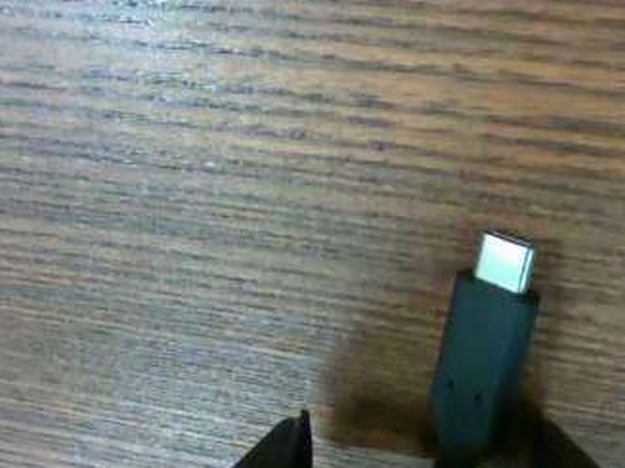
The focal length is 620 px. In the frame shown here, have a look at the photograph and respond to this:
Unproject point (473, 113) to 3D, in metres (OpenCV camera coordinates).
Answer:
(0.022, -0.017, 0.083)

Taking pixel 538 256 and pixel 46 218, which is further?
pixel 46 218

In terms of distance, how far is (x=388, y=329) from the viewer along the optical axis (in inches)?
3.74

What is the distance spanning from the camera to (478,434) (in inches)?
3.50

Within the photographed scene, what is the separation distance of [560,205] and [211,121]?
0.053 metres

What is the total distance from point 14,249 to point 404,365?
0.068 meters

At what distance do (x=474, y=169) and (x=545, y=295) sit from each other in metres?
0.021

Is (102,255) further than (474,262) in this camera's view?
Yes

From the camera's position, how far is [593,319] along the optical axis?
8.4 centimetres

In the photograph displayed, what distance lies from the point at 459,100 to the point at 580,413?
1.97 inches

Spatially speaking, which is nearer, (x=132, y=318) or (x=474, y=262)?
(x=474, y=262)

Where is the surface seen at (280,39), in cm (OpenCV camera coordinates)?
(-0.4, -2.8, 8.9)

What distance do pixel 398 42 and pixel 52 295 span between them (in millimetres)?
72

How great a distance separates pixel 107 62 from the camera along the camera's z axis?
99 millimetres

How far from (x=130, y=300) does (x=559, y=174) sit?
7.2cm

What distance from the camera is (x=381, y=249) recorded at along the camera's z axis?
92 millimetres

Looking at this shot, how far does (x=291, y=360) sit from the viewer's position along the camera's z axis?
0.102 m

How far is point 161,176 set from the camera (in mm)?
101

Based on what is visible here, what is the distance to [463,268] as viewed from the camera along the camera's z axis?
0.291 ft

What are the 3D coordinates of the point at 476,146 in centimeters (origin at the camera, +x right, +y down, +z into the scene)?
(2.3, -1.2, 8.4)

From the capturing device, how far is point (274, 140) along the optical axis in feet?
0.306
